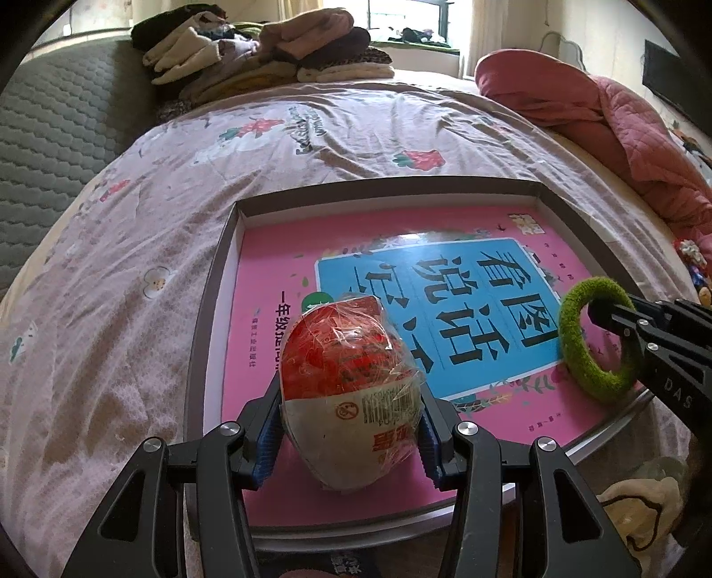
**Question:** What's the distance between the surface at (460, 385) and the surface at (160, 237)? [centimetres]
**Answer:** Looks like 27.9 cm.

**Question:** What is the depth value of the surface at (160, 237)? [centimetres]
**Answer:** It's roughly 21.5 cm from the lens.

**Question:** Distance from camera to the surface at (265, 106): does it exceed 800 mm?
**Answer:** No.

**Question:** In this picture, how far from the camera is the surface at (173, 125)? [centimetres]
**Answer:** The surface at (173, 125) sits about 50.4 cm away.

